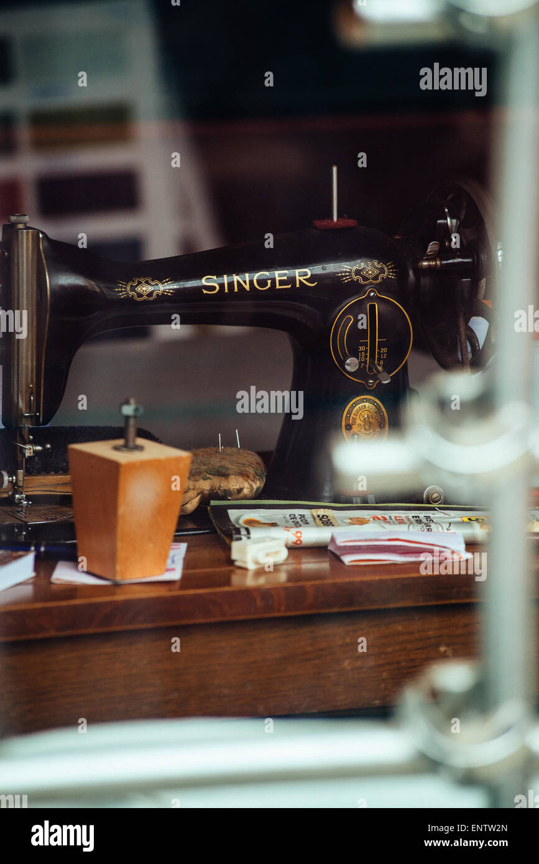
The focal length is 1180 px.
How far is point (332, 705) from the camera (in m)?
0.74
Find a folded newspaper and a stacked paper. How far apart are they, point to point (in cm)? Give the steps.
Folded newspaper: pixel (346, 518), depth ≈ 81.9 cm
Stacked paper: pixel (396, 546), depth ≈ 76.6 cm
Offset across the image ≈ 3.2 cm
Depth offset = 81.9 - 76.6 = 5.3 cm
Straight-line distance = √(offset across the image² + depth offset²) = √(3.2² + 5.3²) = 6.2 cm
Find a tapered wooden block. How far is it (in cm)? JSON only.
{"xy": [126, 505], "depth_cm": 70.1}
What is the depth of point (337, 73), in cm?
117.1
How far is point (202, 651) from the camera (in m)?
0.72
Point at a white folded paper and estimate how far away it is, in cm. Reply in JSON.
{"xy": [89, 579], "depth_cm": 72.7}
